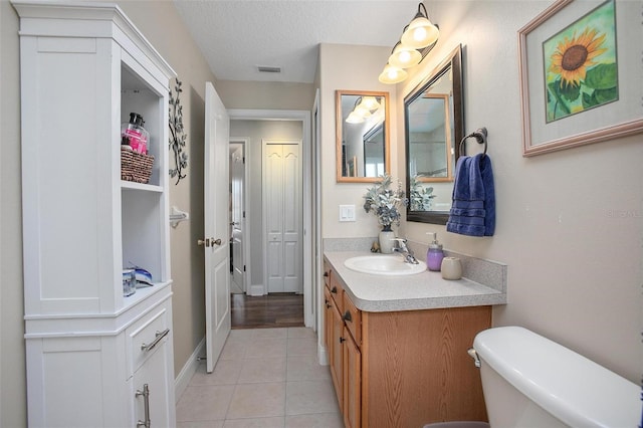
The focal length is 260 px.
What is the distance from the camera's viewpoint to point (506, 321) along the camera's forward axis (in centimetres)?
99

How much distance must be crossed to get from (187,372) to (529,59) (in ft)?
8.21

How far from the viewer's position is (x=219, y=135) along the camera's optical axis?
84.8 inches

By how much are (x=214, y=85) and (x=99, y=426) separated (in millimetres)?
2576

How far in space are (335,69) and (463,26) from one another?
0.95 metres

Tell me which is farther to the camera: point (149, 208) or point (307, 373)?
point (307, 373)

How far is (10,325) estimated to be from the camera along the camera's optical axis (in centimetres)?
72

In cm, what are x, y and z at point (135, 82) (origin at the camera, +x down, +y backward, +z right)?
(-52, -103, -74)

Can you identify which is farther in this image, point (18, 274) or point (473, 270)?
point (473, 270)

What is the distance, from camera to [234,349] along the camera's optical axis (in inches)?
88.4

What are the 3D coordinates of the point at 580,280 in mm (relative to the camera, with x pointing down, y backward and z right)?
(192, -743, 743)

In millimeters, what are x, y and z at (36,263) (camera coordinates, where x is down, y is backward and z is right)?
(145, -754, -831)

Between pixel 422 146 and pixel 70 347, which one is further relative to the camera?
pixel 422 146

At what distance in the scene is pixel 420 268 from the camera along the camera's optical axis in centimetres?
134

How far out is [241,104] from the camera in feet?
8.43

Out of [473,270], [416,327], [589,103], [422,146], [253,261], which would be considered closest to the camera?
[589,103]

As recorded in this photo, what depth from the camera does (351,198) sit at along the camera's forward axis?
1959mm

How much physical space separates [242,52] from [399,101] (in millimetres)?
1340

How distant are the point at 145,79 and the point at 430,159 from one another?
1.44 m

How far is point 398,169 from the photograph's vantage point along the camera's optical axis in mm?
1976

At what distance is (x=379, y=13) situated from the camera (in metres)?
1.68

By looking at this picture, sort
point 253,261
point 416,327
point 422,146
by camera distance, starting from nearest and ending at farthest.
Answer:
point 416,327 → point 422,146 → point 253,261

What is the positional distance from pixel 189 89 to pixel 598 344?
243 centimetres
